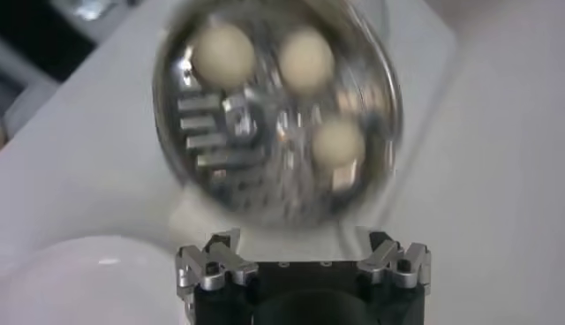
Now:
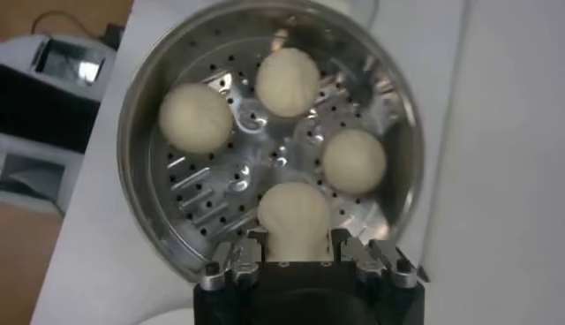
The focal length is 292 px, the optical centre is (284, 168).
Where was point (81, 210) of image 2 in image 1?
[60, 112]
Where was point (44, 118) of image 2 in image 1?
[31, 29]
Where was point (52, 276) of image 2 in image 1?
out of view
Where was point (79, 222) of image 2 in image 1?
[52, 122]
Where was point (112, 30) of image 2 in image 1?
out of view
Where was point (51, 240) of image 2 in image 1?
out of view
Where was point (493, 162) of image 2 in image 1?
[436, 204]
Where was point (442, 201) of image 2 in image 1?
[389, 225]
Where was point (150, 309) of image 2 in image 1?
[92, 233]
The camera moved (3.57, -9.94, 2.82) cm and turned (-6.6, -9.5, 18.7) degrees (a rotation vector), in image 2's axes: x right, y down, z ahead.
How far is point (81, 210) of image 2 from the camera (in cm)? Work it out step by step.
In image 1: (60, 112)
Lens distortion: small
With the camera's turn undone = (60, 112) rotated by (6.6, 9.5, -18.7) degrees = (115, 146)
Shift in y = 146 − 210 = -64 px
Pixels from centre = 146 − 168 = -22 px
Depth = (focal length × move down − pixels from centre × move ahead) / shift = (292 × (-9.94) − (-22) × 2.82) / (-64) = (-2902.48 − (-62.04)) / (-64) = -2840.44 / (-64) = 44.4 cm
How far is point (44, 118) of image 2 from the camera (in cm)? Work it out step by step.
In image 1: (31, 29)
Lens distortion: small
With the camera's turn undone = (31, 29) rotated by (6.6, 9.5, -18.7) degrees = (65, 83)
Shift in y = 83 − 118 = -35 px
Pixels from centre = 83 − 168 = -85 px
Depth = (focal length × move down − pixels from centre × move ahead) / shift = (292 × (-9.94) − (-85) × 2.82) / (-35) = (-2902.48 − (-239.7)) / (-35) = -2662.78 / (-35) = 76.1 cm
